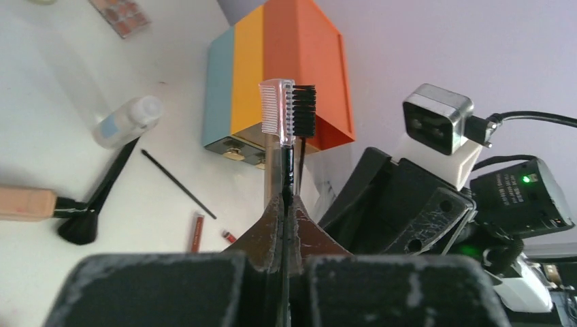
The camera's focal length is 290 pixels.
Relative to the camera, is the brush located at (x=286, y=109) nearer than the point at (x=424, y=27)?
Yes
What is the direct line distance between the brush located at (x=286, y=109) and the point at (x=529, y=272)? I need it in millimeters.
~426 millimeters
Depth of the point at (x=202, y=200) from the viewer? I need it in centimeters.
~49.3 centimeters
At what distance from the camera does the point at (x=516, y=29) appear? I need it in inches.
~20.4 inches
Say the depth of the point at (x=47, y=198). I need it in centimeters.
~30.4 centimeters
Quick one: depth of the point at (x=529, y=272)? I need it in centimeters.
~37.2 centimeters
